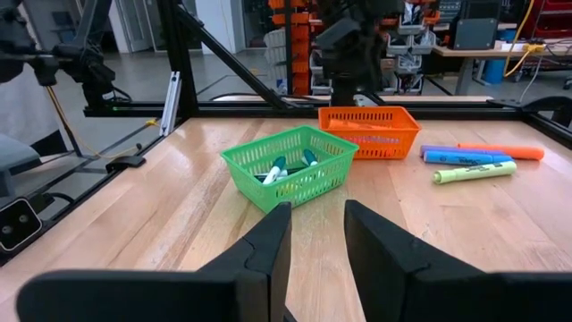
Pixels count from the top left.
Is the yellow-green highlighter less than 30 inches away from the gripper tips or not?
Yes
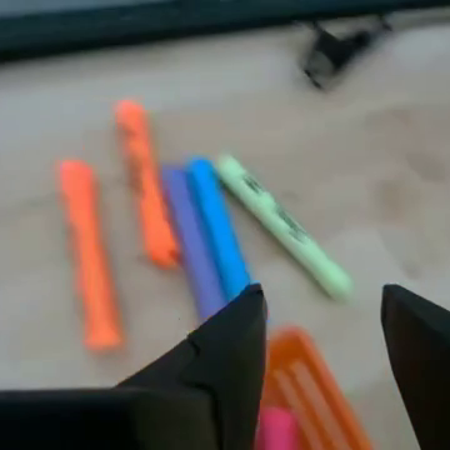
Is the pink marker @ 279,430 less than 3 inches away from the gripper tips or not?
No
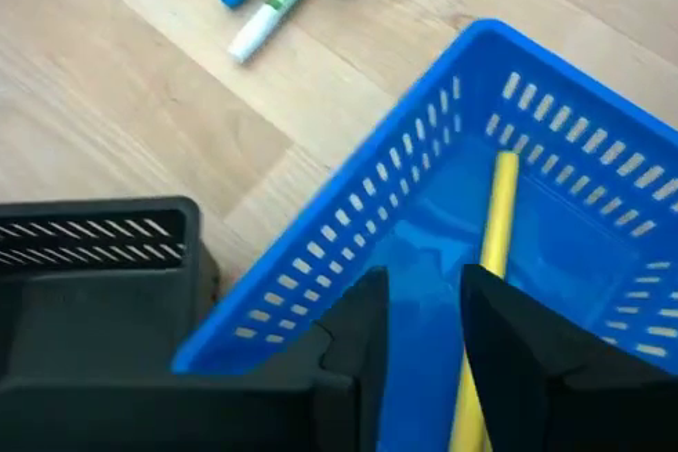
Is the yellow marker @ 499,214 less than 2.5 inches away from the gripper tips or not?
No
